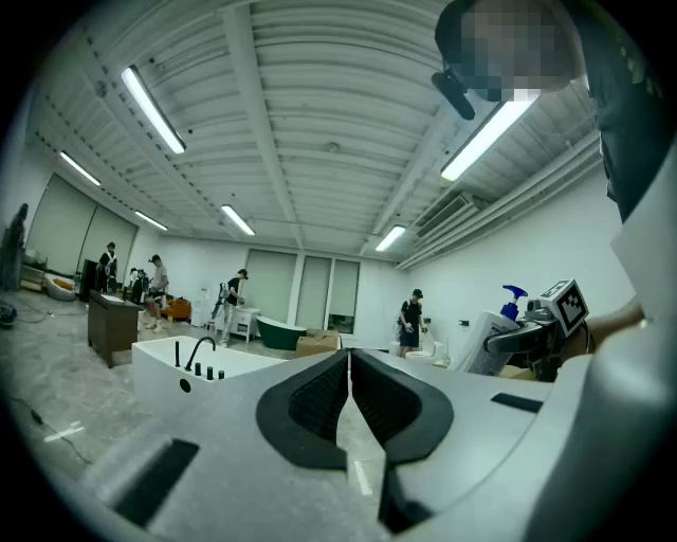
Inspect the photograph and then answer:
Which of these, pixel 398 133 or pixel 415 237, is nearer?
pixel 398 133

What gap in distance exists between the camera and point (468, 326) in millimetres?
2351

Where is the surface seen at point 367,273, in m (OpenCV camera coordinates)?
(0.719, 0.061, 4.726)

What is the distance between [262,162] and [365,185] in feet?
4.839

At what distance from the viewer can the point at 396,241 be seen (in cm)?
381.6

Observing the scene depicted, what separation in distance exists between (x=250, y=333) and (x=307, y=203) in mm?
3445

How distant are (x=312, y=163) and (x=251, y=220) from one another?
7.806ft

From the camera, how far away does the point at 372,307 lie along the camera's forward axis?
453.0 centimetres

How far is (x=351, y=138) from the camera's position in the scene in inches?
56.32

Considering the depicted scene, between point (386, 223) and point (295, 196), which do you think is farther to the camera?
point (386, 223)

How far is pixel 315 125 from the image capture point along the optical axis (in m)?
1.297

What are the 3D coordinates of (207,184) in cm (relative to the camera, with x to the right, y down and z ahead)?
(-238.3, -153.0, 210.3)

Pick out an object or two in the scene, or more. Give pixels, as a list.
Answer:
- bathtub [195, 374]

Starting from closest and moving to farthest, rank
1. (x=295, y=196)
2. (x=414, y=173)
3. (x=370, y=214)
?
1. (x=414, y=173)
2. (x=295, y=196)
3. (x=370, y=214)

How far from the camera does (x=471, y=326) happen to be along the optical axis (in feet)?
7.511

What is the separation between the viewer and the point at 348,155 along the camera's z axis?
65.34 inches

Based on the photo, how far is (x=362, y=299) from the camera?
4.559 metres

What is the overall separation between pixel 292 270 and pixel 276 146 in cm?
335.8
